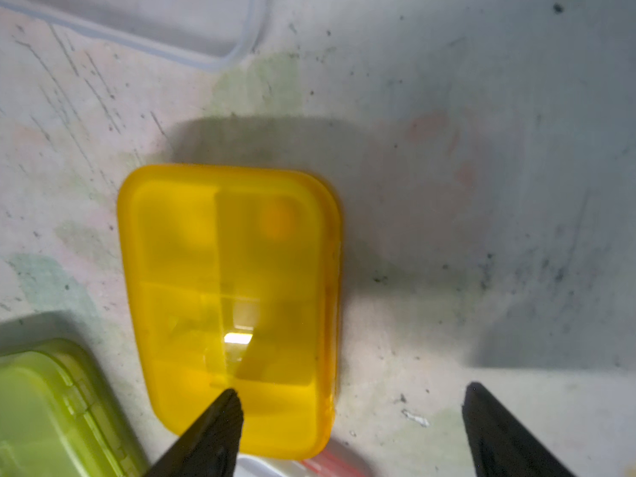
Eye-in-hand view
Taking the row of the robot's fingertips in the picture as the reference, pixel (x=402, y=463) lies below it.
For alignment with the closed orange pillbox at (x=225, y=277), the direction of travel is left.
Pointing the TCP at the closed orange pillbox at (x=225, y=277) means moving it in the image up.
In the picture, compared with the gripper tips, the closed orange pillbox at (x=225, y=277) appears higher.
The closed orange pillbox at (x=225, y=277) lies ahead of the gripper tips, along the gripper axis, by 0.013 m.
